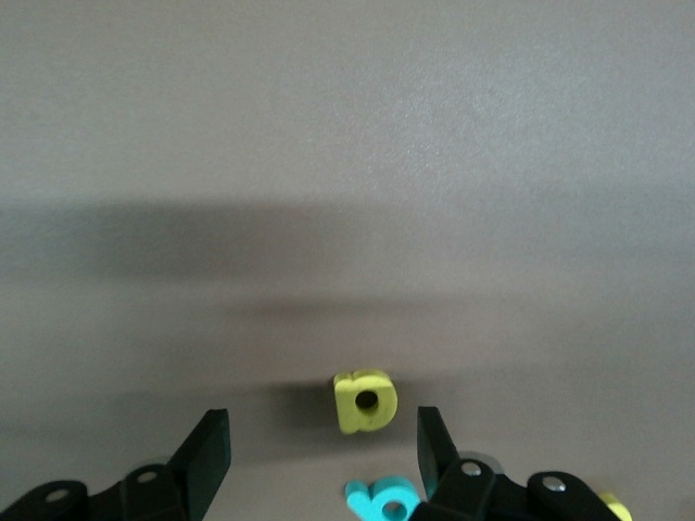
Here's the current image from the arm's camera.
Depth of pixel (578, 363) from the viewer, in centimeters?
Close to 18.3 centimeters.
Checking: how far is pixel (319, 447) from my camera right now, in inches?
It's about 7.1 inches away.
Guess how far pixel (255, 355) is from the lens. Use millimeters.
Roughly 171 millimeters.
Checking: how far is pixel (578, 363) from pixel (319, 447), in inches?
It's about 4.7 inches.
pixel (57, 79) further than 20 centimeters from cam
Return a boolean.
false
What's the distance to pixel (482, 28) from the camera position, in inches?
6.1 inches, roughly.
